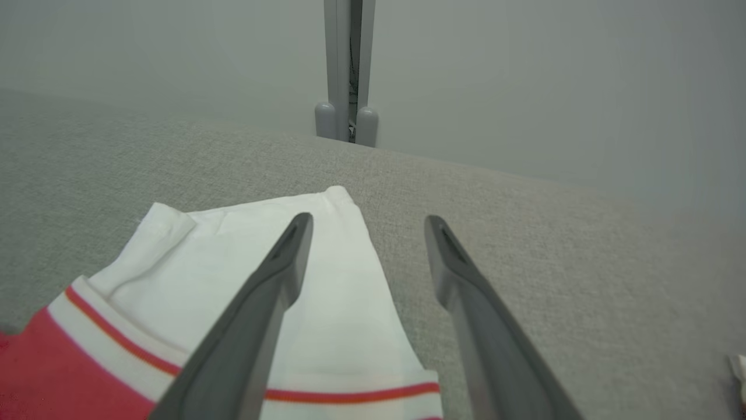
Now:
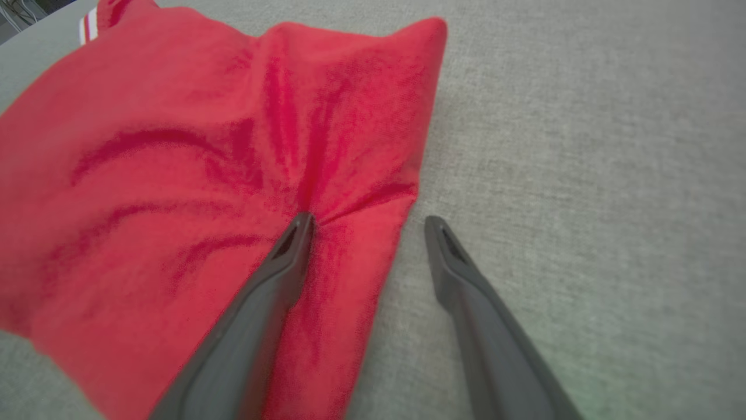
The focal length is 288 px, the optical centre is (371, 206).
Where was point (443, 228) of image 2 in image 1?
on the gripper
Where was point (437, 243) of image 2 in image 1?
on the gripper
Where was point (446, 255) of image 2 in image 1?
on the gripper
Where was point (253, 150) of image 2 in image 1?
out of view
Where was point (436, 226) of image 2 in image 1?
on the gripper
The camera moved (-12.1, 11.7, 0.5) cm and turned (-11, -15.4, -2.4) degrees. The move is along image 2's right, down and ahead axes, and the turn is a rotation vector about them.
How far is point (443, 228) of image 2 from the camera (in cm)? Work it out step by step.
Match in image 1: it moves with the camera, so can't triangulate
Estimated depth ≈ 9.2 cm
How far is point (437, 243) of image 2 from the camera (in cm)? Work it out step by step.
Match in image 1: it moves with the camera, so can't triangulate
Estimated depth ≈ 8.7 cm
